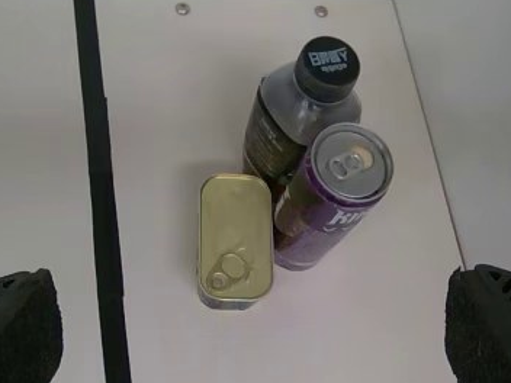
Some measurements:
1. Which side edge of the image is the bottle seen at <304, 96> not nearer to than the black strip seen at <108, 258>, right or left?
left
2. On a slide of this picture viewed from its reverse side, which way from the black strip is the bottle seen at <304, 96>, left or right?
left
